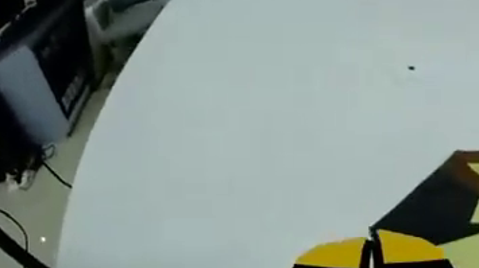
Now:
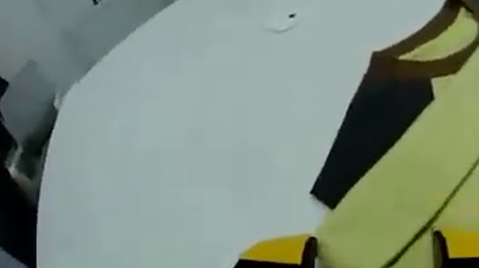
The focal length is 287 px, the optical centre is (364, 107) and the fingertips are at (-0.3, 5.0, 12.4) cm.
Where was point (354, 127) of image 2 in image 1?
[402, 214]
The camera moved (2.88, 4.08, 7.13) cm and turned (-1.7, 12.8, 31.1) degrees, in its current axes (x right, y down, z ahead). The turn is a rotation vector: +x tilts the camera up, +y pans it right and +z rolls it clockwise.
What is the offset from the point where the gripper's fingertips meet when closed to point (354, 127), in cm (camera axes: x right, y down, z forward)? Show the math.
Match in image 1: (402, 214)
Lens distortion: too large to triangulate
Depth by eye ≈ 18.2 cm
Right of the camera = (x - centre x) * depth / focal length = (354 - 364) * 18.2 / 287 = -0.6 cm
Down from the camera = (y - centre y) * depth / focal length = (127 - 107) * 18.2 / 287 = 1.3 cm
Offset = (right, down, depth) - fingertips = (-0.6, 1.3, 18.2) - (-0.3, 5.0, 12.4) = (-0.3, -3.7, 5.8) cm
Between the fingers? no
